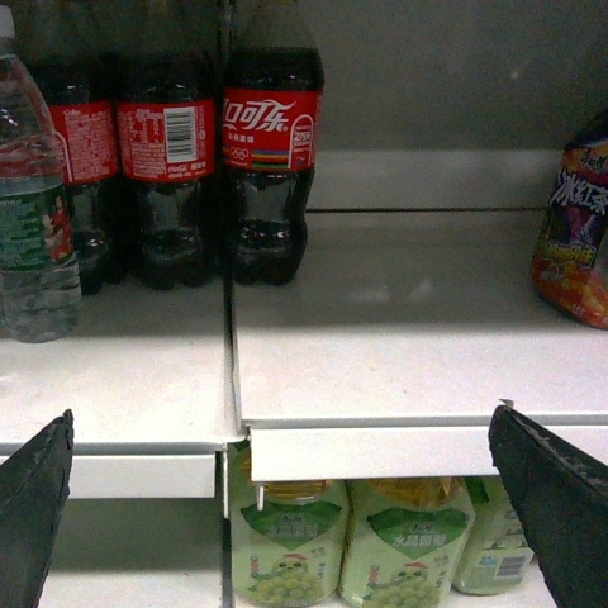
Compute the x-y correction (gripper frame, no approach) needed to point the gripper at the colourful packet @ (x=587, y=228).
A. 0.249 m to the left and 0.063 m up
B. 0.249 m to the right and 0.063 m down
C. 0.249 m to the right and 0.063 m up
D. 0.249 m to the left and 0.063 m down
B
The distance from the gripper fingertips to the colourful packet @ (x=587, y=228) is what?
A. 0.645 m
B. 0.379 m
B
